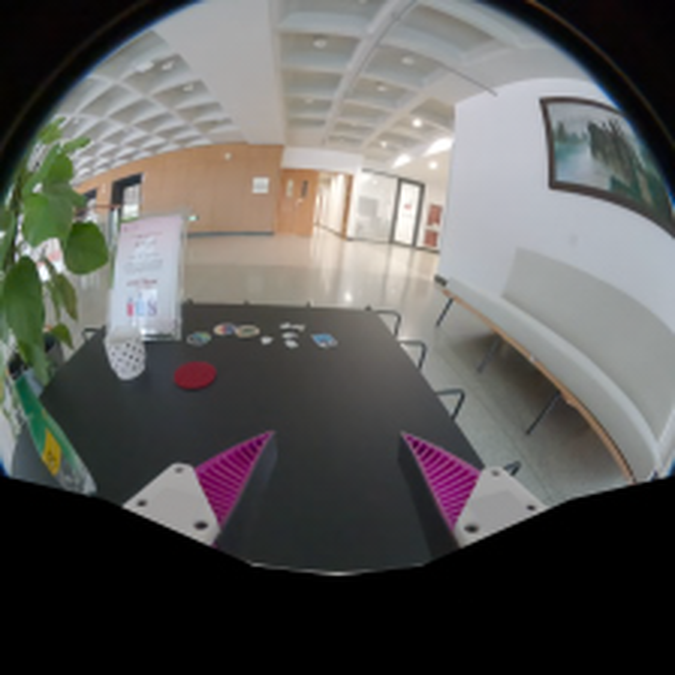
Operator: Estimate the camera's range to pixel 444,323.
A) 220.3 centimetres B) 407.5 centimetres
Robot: A) 220.3 centimetres
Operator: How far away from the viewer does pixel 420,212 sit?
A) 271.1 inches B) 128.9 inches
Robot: A) 271.1 inches
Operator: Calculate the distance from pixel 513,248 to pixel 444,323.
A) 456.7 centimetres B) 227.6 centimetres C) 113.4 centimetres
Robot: C) 113.4 centimetres
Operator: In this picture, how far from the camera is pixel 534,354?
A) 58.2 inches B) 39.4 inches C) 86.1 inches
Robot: B) 39.4 inches
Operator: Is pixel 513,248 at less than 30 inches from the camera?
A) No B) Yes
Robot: A) No
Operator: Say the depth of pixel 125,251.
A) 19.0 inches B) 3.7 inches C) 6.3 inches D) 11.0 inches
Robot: A) 19.0 inches
